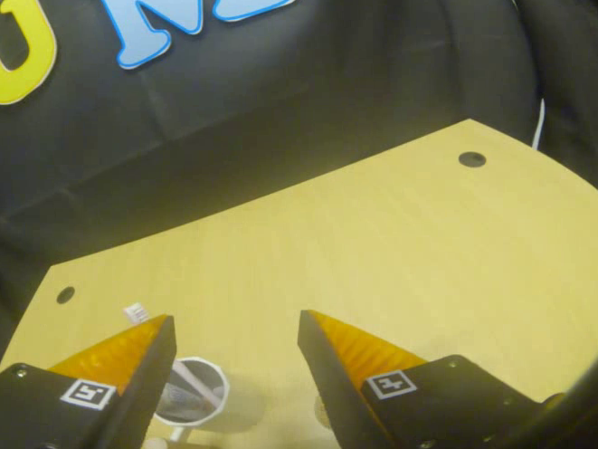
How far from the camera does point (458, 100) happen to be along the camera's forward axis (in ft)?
1.78

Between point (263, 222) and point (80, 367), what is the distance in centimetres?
44.5

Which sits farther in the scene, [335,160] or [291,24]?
[335,160]

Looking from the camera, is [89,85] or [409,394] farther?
[89,85]

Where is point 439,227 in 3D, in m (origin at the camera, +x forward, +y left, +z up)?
(0.364, -0.188, -0.006)

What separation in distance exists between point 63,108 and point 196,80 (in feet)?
0.91

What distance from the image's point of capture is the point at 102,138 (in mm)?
456

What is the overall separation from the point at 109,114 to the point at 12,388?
54.9cm

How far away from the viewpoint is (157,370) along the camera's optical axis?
0.10 m

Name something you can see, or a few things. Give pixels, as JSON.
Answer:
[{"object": "cup", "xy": [203, 390]}]

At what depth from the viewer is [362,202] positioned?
0.47m

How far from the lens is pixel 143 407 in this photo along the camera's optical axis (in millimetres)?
77

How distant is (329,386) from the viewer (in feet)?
0.34

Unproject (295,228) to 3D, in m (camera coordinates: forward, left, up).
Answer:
(0.470, 0.005, -0.007)

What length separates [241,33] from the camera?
1.261 ft

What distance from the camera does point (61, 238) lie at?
59.2cm

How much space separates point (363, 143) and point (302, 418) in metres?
0.52

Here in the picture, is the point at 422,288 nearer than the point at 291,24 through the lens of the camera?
Yes
